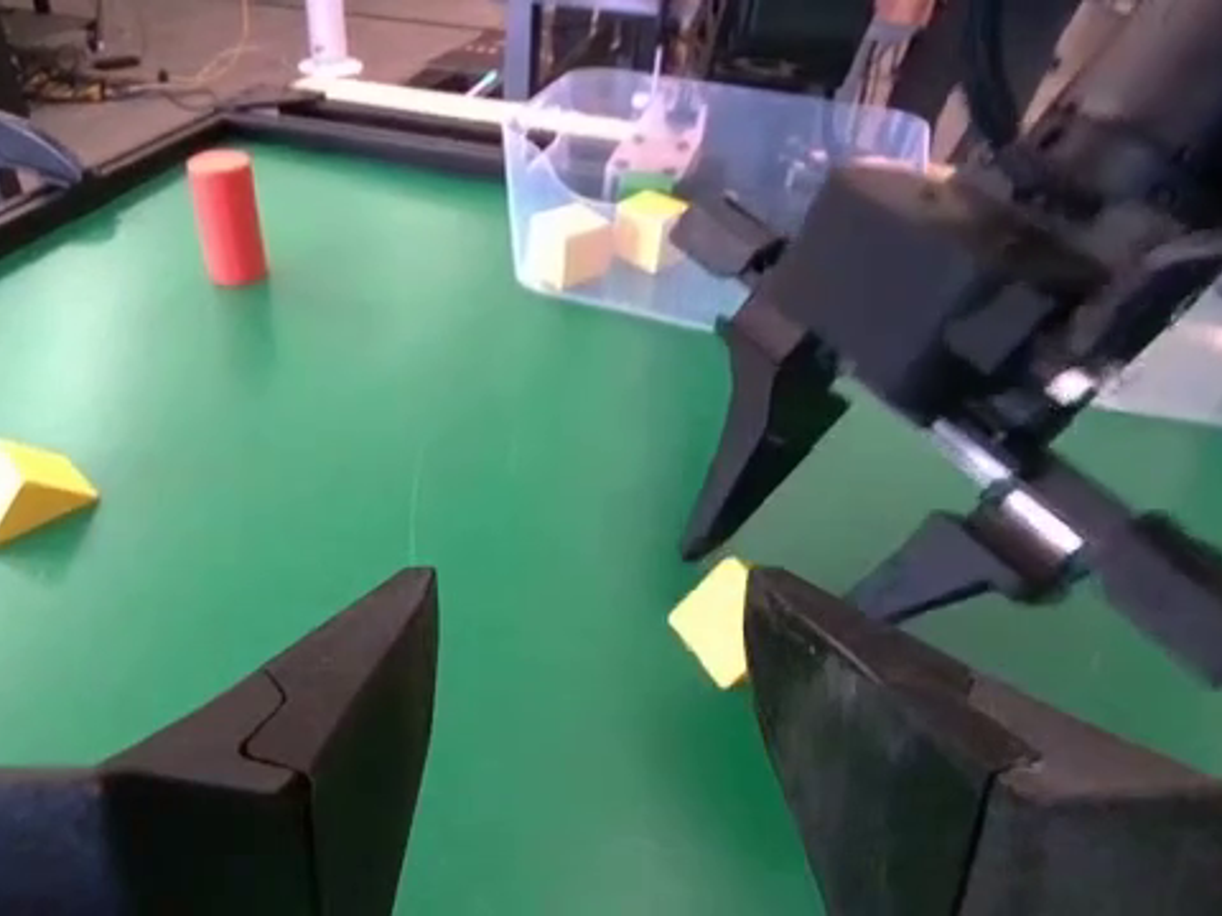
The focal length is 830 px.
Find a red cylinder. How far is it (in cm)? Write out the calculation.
Pixel: (222, 166)
Endpoints: (216, 152), (237, 283)
Size in pixels = sqrt((237 - 216)^2 + (283 - 152)^2) = 133 px
True size ≈ 6.4 cm
Depth = focal length * true size / size in pixels = 830 * 6.4 / 133 = 39.9 cm
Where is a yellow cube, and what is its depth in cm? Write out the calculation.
Pixel: (566, 240)
Endpoints: (528, 246), (612, 246)
Size in pixels = 612 - 528 = 84 px
True size ≈ 4.3 cm
Depth = focal length * true size / size in pixels = 830 * 4.3 / 84 = 42.5 cm
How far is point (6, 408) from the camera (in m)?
0.341
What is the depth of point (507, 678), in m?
0.246
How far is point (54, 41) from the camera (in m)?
3.497
